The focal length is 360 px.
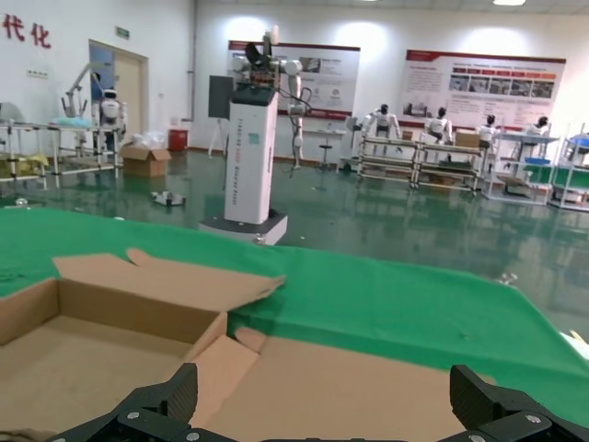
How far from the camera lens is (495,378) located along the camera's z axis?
1.460 feet

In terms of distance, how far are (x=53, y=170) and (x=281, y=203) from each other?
2841 millimetres

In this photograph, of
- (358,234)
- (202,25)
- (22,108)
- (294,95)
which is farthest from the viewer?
(202,25)

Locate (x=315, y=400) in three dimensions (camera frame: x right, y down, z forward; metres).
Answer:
(0.019, 0.181, 0.367)

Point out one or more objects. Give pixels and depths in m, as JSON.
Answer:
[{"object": "cardboard lid", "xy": [368, 388], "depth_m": 0.400}]

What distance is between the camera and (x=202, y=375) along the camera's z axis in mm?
337

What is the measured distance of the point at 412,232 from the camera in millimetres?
3833

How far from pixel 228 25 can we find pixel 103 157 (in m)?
3.47

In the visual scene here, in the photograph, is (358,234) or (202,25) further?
(202,25)

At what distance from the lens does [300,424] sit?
1.077 feet

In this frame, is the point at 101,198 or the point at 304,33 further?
the point at 304,33

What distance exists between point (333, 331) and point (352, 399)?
134 mm

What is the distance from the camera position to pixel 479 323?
56.7 cm

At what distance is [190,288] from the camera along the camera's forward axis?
546mm

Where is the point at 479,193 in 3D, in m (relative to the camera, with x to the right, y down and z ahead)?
(3.086, -0.497, 6.066)

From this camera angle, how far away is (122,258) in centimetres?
67.2

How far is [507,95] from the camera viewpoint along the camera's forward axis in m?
6.07

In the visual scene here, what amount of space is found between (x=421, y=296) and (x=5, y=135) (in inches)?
194.69
